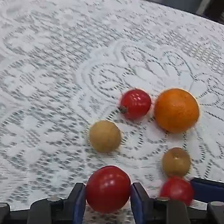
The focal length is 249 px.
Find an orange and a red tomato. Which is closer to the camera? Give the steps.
Orange: pixel (176, 110), depth ~ 23.2 cm
Red tomato: pixel (108, 188), depth ~ 14.6 cm
Compare the depths: 14.6 < 23.2
Answer: red tomato
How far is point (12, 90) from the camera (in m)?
0.23
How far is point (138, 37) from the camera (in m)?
0.36
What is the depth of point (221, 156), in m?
0.26
